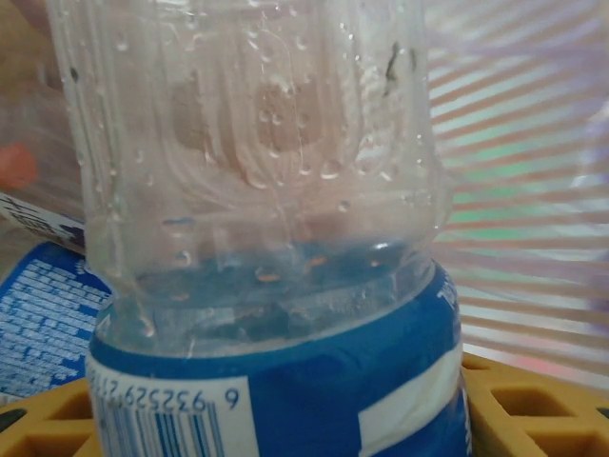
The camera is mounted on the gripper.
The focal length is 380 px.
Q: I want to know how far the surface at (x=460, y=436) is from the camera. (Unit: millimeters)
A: 60 mm.
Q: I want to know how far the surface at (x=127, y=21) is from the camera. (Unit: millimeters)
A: 88 mm.
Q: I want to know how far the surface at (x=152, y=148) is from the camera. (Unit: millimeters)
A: 91 mm.
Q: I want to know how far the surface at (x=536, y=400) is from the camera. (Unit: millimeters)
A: 65 mm.
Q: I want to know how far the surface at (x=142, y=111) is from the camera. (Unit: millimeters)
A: 91 mm.
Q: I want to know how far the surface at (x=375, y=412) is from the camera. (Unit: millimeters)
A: 51 mm.
